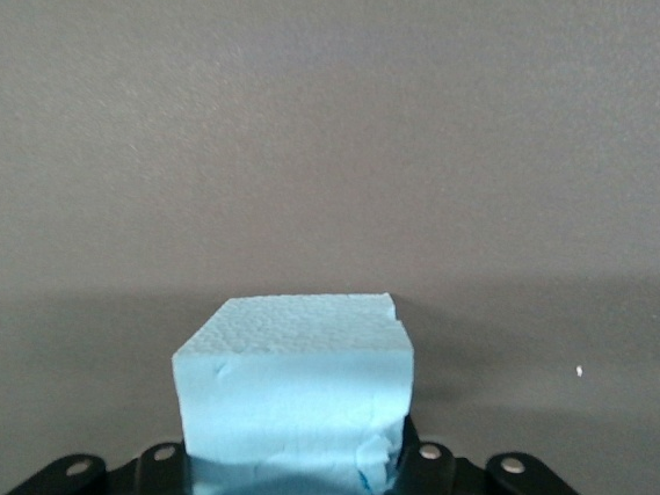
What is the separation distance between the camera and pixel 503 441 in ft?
0.55

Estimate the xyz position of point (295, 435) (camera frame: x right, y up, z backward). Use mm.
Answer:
(-9, -48, -112)

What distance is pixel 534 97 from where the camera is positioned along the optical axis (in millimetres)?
155

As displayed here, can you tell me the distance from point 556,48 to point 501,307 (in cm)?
9.2

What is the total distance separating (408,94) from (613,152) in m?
0.07

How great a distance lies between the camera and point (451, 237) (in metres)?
0.16

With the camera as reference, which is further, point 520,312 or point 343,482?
point 520,312

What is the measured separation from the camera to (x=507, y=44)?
155 mm

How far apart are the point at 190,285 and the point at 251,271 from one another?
0.083 ft

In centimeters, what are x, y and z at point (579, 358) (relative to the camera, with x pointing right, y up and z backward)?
(9.1, -4.1, -16.3)

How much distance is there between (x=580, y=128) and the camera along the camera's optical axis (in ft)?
0.51

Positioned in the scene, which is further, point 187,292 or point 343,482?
point 187,292

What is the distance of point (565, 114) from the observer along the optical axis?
155mm

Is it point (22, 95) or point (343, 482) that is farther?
point (22, 95)

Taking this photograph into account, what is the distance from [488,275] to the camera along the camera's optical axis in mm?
163

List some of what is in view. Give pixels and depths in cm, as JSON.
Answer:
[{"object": "blue block", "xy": [291, 380], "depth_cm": 11.3}]

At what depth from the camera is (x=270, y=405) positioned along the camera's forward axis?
0.11 metres

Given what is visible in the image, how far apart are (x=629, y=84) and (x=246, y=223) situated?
142mm
